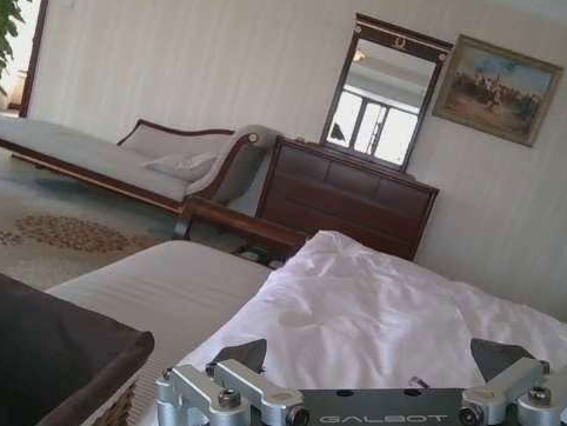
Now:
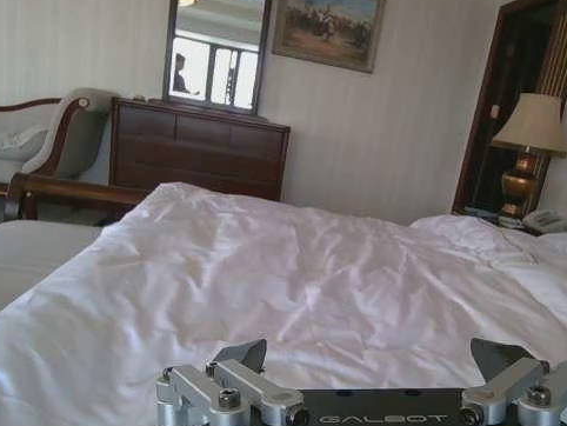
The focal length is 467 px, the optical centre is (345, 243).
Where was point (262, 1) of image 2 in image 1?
[433, 65]
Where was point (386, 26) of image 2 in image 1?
[556, 102]
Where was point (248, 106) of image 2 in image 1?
[398, 162]
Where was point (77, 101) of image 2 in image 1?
[247, 136]
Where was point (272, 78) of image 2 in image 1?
[427, 138]
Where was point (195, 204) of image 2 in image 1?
[355, 260]
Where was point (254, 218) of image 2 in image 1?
[414, 287]
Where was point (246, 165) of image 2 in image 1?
[387, 220]
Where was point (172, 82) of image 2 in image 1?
[331, 130]
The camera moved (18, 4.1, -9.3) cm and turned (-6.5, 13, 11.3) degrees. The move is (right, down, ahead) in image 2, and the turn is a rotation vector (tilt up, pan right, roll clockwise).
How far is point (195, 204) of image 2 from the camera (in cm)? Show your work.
In image 1: (355, 260)
Lens distortion: small
With the camera's turn undone = (355, 260) rotated by (6.5, -13, -11.3) degrees = (246, 215)
Shift in x = 246 − 195 = 51 px
Pixels from centre = 246 − 345 = -99 px
Depth = (focal length × move right − pixels from centre × move ahead) ÷ shift = (467 × 18 − (-99) × (-9.3)) ÷ 51 = (8406 − 920.7) ÷ 51 = 7485.3 ÷ 51 = 146.8 cm
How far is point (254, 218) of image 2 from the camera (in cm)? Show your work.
In image 1: (414, 287)
Lens distortion: small
With the camera's turn undone = (414, 287) rotated by (6.5, -13, -11.3) degrees = (310, 230)
Shift in x = 310 − 254 = 56 px
Pixels from centre = 310 − 345 = -35 px
Depth = (focal length × move right − pixels from centre × move ahead) ÷ shift = (467 × 18 − (-35) × (-9.3)) ÷ 56 = (8406 − 325.5) ÷ 56 = 8080.5 ÷ 56 = 144.3 cm
